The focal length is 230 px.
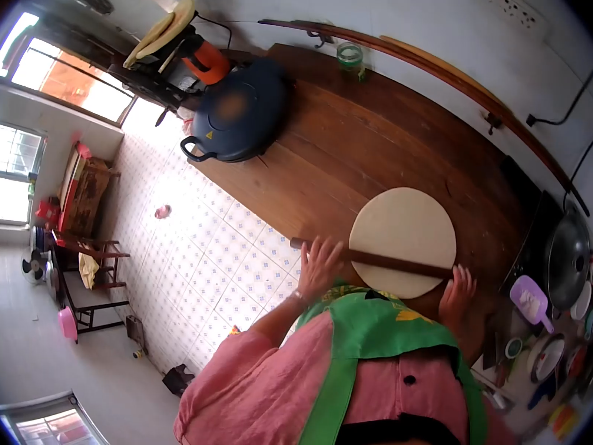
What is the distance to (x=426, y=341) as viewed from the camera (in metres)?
0.21

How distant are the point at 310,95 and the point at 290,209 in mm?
360

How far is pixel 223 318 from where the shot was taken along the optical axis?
60.60 inches

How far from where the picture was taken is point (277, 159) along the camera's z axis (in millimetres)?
658

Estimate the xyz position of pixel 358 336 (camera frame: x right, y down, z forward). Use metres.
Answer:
(0.075, 0.137, 0.244)

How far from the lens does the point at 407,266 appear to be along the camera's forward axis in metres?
0.54

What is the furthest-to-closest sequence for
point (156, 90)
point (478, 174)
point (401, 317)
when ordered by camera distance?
point (156, 90) → point (478, 174) → point (401, 317)

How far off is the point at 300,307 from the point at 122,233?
2615mm

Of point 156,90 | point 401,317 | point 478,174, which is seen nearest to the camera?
point 401,317

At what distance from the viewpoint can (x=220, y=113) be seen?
593 mm

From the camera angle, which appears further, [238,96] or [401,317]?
[238,96]

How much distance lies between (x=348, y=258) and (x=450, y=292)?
284 mm

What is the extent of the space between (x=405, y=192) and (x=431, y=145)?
0.557 feet

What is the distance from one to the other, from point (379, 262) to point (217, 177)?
55.9 cm

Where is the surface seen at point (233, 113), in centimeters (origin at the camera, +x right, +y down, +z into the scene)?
(-17.7, -31.0, 57.8)

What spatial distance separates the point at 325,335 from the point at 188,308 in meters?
1.80

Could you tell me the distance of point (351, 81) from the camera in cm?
58.1

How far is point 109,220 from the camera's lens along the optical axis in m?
2.29

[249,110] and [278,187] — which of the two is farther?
[278,187]

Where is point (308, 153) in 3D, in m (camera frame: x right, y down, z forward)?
(0.034, -0.196, 0.629)

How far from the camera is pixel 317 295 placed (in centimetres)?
53.1

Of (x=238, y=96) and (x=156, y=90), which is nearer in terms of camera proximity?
(x=238, y=96)

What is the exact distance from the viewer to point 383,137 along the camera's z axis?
22.58 inches
